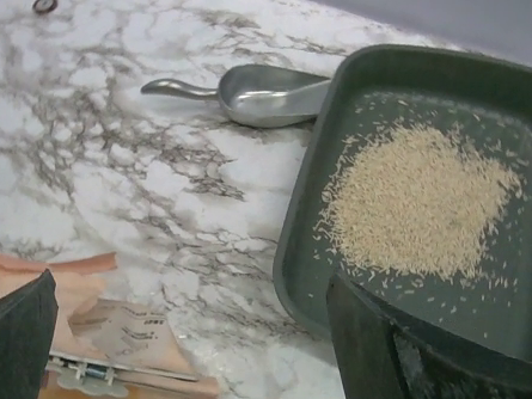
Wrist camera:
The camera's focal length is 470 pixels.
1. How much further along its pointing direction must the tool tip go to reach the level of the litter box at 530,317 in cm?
13.1 cm
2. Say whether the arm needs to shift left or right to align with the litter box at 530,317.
right
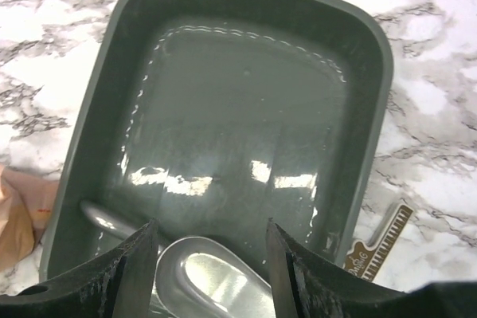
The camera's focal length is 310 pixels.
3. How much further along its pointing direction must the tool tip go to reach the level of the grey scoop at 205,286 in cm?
5.4 cm
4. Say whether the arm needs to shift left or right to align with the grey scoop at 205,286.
left
